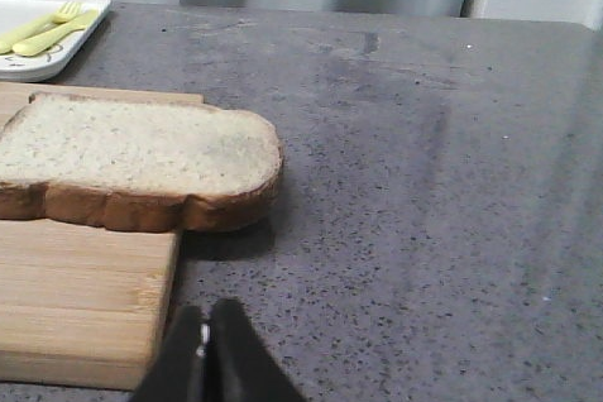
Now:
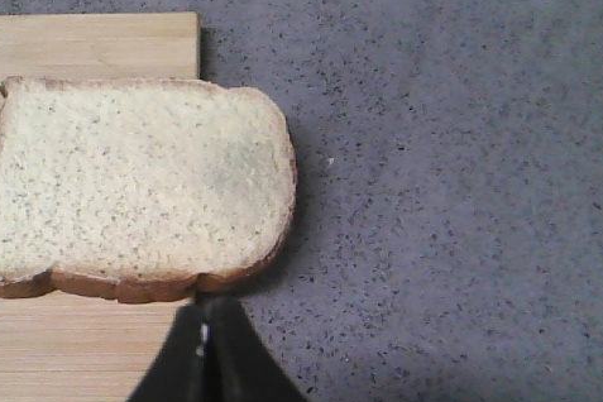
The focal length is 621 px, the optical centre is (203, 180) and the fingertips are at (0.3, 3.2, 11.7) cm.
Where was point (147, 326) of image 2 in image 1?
[129, 245]
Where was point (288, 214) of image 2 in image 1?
[274, 172]
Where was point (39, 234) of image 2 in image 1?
[42, 164]
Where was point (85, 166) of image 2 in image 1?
[93, 135]
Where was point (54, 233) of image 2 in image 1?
[56, 165]
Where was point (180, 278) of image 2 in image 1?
[169, 196]
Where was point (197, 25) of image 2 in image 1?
[202, 99]
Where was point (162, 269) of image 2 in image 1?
[153, 190]
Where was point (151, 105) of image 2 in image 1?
[158, 113]
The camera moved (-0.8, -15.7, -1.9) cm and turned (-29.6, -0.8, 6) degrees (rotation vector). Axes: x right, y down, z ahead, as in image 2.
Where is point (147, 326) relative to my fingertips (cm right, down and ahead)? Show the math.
Match in image 1: (129, 245)
Lens distortion: small
Without the rotation = (129, 245) rotated by (29.6, 0.8, -6) degrees = (122, -83)
Disparity in y = -83 - 326 = -409 px
Pixels from centre = -83 - 180 = -263 px
Depth = (focal length * move down - pixels from centre * move ahead) / disparity = (621 * (-15.7) - (-263) * (-1.9)) / (-409) = (-9749.7 - 499.7) / (-409) = -10249.4 / (-409) = 25.1 cm
Right of the camera = (x - centre x) * depth / focal length = (147 - 203) * 25.1 / 621 = -2.3 cm
Down from the camera = (y - centre y) * depth / focal length = (326 - 180) * 25.1 / 621 = 5.9 cm
Offset = (right, down, depth) - fingertips = (-2.3, 5.9, 25.1) - (0.3, 3.2, 11.7) = (-2.6, 2.7, 13.4) cm
Is that point where the fingertips would close? no
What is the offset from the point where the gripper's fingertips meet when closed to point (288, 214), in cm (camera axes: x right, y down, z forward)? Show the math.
Match in image 1: (274, 172)
Lens distortion: small
Without the rotation = (274, 172) rotated by (29.6, 0.8, -6) degrees = (275, -193)
Disparity in y = -193 - 214 = -407 px
Pixels from centre = -193 - 180 = -373 px
Depth = (focal length * move down - pixels from centre * move ahead) / disparity = (621 * (-15.7) - (-373) * (-1.9)) / (-407) = (-9749.7 - 708.7) / (-407) = -10458.4 / (-407) = 25.7 cm
Right of the camera = (x - centre x) * depth / focal length = (288 - 203) * 25.7 / 621 = 3.5 cm
Down from the camera = (y - centre y) * depth / focal length = (214 - 180) * 25.7 / 621 = 1.4 cm
Offset = (right, down, depth) - fingertips = (3.5, 1.4, 25.7) - (0.3, 3.2, 11.7) = (3.2, -1.8, 14.0) cm
Is that point where the fingertips would close? no
